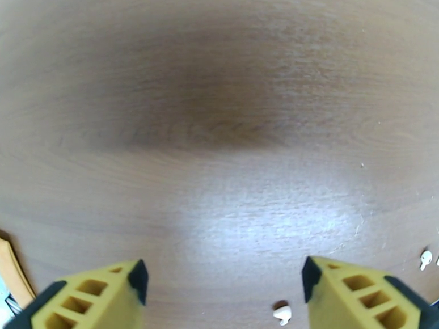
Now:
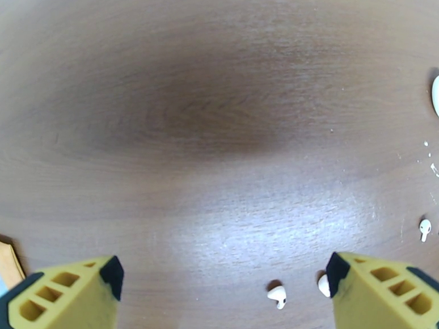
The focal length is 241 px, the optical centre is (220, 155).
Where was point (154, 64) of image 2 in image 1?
[181, 71]
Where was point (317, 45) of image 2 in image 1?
[362, 72]
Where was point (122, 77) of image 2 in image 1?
[142, 82]
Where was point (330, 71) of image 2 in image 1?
[371, 102]
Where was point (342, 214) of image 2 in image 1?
[356, 244]
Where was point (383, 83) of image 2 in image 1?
[416, 119]
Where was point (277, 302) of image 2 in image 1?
[280, 319]
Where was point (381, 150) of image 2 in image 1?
[403, 186]
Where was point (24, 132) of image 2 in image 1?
[25, 129]
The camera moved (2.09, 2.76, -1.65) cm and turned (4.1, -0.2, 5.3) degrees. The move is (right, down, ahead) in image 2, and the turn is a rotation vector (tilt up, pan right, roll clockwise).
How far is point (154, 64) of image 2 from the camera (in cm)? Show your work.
In image 1: (181, 71)
Lens distortion: too large to triangulate
Depth ≈ 16.9 cm
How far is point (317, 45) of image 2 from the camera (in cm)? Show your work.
In image 1: (362, 72)
Lens distortion: too large to triangulate
Depth ≈ 16.2 cm
